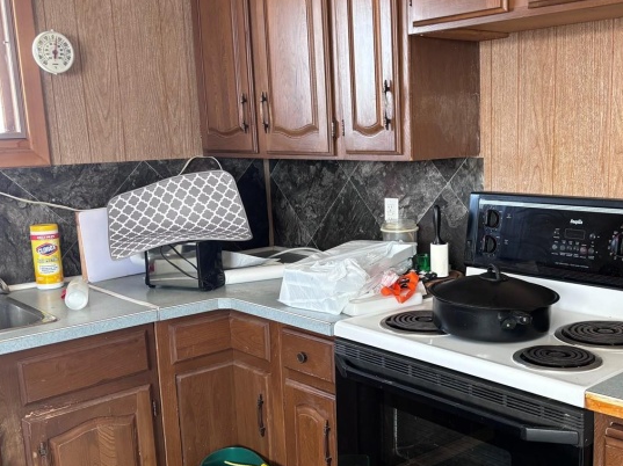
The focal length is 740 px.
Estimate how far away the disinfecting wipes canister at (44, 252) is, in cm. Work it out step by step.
Endpoints: (43, 223), (49, 289)
Physical span ~ 22.9 cm
Span in pixels = sqrt((49 - 43)**2 + (289 - 223)**2) = 66 px
Depth = focal length * physical span / span in pixels = 740 * 22.9 / 66 = 256.8 cm
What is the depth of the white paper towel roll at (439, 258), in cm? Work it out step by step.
Endpoints: (439, 243), (439, 277)
Physical span ~ 10.8 cm
Span in pixels = 277 - 243 = 34 px
Depth = focal length * physical span / span in pixels = 740 * 10.8 / 34 = 235.1 cm
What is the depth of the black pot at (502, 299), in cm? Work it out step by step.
Endpoints: (432, 298), (559, 298)
Physical span ~ 30.5 cm
Span in pixels = 559 - 432 = 127 px
Depth = focal length * physical span / span in pixels = 740 * 30.5 / 127 = 177.7 cm
